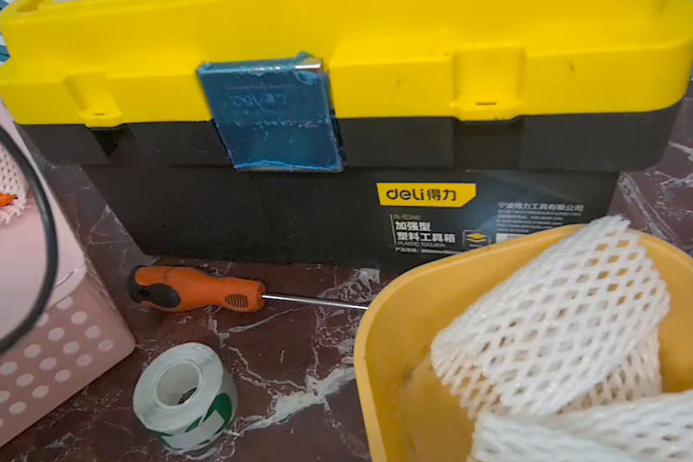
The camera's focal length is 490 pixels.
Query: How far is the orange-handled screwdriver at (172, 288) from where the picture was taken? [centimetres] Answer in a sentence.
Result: The camera sees the orange-handled screwdriver at (172, 288) at a depth of 33.6 centimetres.
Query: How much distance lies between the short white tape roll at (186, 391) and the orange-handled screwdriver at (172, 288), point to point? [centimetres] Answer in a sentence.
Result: The vector from the short white tape roll at (186, 391) to the orange-handled screwdriver at (172, 288) has a length of 7.3 centimetres.
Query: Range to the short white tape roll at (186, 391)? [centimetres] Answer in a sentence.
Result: From the lens, the short white tape roll at (186, 391) is about 29.6 centimetres away.
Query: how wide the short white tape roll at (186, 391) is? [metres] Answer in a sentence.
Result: The estimated width of the short white tape roll at (186, 391) is 0.058 metres.
